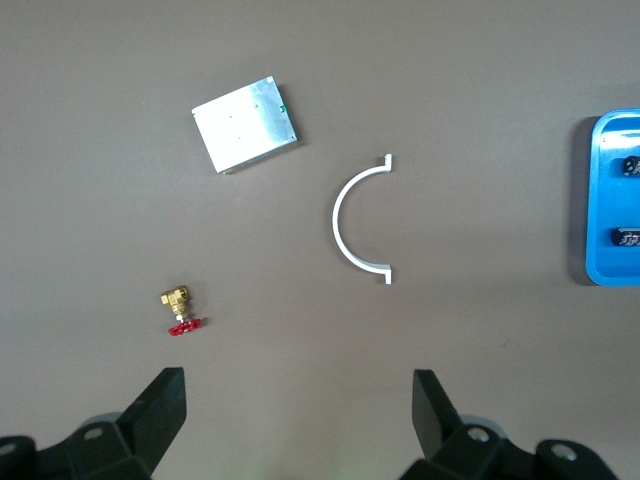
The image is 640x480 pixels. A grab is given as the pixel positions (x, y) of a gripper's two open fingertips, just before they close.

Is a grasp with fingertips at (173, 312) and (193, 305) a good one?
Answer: Yes

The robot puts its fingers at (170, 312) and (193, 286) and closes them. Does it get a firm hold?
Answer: Yes

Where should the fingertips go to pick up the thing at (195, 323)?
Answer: [[170, 285], [192, 333]]

